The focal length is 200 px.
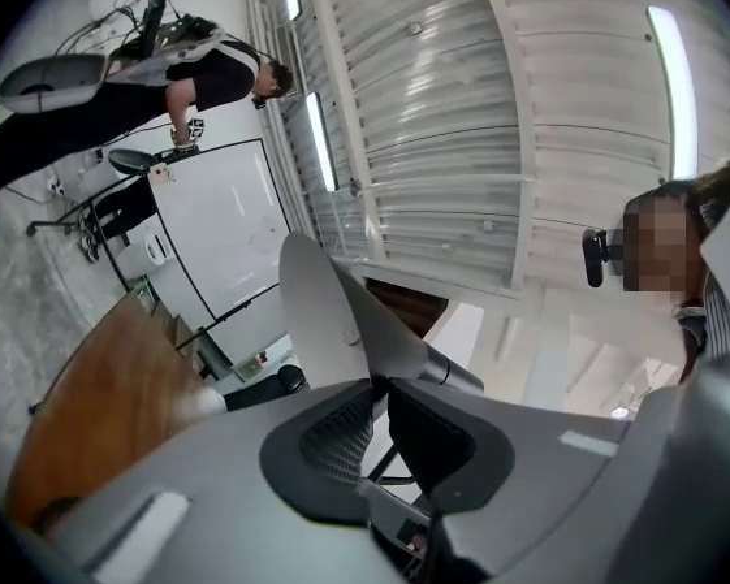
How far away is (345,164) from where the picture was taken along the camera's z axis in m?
2.350

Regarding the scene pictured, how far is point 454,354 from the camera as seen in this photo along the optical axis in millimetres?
2173

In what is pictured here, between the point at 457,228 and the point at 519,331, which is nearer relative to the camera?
the point at 457,228

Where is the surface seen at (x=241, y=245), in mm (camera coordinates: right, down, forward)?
(-978, -363, 1404)

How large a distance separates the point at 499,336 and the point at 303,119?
591.6 cm

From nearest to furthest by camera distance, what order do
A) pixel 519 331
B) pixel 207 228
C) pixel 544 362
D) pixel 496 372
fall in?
1. pixel 544 362
2. pixel 207 228
3. pixel 519 331
4. pixel 496 372

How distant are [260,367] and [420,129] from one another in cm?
441.2

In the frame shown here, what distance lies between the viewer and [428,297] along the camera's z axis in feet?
7.766

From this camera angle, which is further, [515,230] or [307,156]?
[307,156]

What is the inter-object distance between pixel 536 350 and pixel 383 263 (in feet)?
6.344

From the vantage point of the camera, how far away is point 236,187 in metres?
1.250

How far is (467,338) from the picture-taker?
2.512 metres

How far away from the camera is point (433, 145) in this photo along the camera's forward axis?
1486mm

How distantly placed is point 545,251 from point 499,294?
1.879ft

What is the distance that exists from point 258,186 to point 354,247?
75.37 inches

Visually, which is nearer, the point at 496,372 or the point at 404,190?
the point at 404,190

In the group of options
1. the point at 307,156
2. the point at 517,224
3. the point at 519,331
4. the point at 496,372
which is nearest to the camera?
the point at 517,224

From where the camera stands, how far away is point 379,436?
1236 mm

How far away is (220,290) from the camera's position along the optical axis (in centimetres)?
136.6

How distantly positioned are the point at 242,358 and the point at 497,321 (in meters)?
5.378

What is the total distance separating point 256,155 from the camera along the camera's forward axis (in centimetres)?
127.1

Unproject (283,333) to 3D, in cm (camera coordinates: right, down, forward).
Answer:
(-162.0, 82.3, 372.3)

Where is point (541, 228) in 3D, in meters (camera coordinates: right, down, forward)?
(1.458, -0.527, 1.226)
